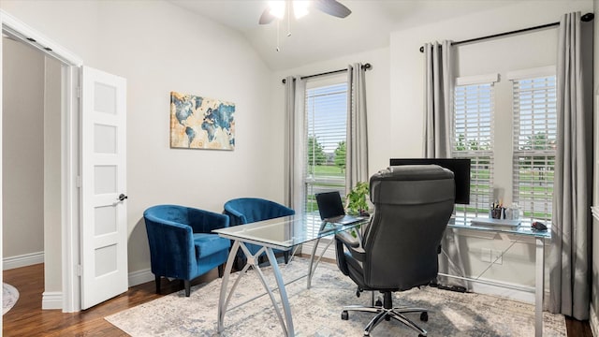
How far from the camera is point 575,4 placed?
120 inches

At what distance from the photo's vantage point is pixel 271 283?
385 centimetres

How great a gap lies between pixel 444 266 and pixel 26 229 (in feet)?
17.0

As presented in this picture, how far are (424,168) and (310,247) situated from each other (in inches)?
121

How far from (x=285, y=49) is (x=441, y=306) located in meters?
3.80

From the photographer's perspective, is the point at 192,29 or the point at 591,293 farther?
the point at 192,29

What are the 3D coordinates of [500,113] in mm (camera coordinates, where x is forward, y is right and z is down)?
(3455, 2002, -546)

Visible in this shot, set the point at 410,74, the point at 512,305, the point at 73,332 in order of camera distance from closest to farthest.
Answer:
the point at 73,332
the point at 512,305
the point at 410,74

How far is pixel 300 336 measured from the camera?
261 cm

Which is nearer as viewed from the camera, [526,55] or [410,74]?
[526,55]

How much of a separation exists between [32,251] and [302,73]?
14.4 feet

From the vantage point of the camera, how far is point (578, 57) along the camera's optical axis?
295 cm

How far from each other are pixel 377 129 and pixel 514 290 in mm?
2270

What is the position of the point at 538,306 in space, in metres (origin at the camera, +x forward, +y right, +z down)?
(2.48, 1.71, 0.99)

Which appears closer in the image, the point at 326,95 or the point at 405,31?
the point at 405,31

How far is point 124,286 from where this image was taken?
345cm

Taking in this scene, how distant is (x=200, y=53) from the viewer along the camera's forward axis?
14.6 ft

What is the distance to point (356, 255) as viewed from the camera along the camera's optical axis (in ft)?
8.03

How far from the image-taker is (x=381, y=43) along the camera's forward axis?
14.1ft

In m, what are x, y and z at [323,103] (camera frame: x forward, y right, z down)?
(5.01, 0.34, -0.94)

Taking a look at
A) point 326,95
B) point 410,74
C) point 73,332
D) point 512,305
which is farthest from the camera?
point 326,95

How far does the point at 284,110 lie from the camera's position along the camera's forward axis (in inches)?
210

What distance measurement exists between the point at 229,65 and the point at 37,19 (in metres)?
2.38
